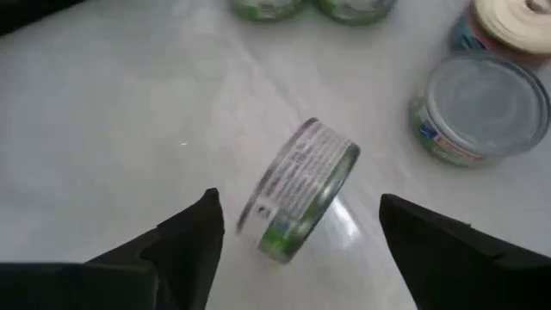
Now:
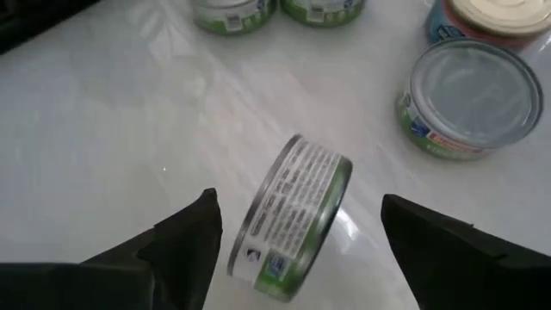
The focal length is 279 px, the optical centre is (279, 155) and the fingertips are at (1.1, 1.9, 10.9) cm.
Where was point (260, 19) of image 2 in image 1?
[291, 9]
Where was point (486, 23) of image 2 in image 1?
[508, 38]
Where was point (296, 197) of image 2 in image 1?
[308, 167]
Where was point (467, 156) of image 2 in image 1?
[471, 163]
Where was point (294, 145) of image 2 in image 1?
[310, 126]
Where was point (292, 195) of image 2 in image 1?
[304, 165]
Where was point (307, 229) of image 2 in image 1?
[311, 199]
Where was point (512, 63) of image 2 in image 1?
[528, 80]
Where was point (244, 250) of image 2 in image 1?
[256, 208]
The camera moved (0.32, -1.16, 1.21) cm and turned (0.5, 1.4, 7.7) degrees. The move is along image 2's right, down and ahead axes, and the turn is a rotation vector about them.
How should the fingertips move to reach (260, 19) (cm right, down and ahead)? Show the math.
Same point in image 1: (291, 9)
Lens distortion: small
Corrected for the turn = (291, 9) rotated by (-0.5, -1.4, -7.7) degrees = (265, 12)
Shift in y = 12 - 19 = -7 px, too small to triangulate
Depth ≈ 24.7 cm
Right of the camera ≈ -1.7 cm
Down from the camera ≈ -12.2 cm
From the fingertips = (right, down, depth) - fingertips = (-1.7, -12.2, 24.7) - (1.1, 1.9, 10.9) = (-2.8, -14.1, 13.8) cm
If I closed now, would that point be between the fingertips? no
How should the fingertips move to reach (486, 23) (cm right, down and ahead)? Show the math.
Same point in image 1: (508, 38)
Lens distortion: small
Corrected for the turn = (508, 38) rotated by (-0.5, -1.4, -7.7) degrees = (479, 15)
Shift in y = 15 - 23 = -8 px, too small to triangulate
Depth ≈ 19.6 cm
Right of the camera ≈ 14.8 cm
Down from the camera ≈ -9.4 cm
From the fingertips = (right, down, depth) - fingertips = (14.8, -9.4, 19.6) - (1.1, 1.9, 10.9) = (13.7, -11.3, 8.7) cm
If I closed now, would that point be between the fingertips? no
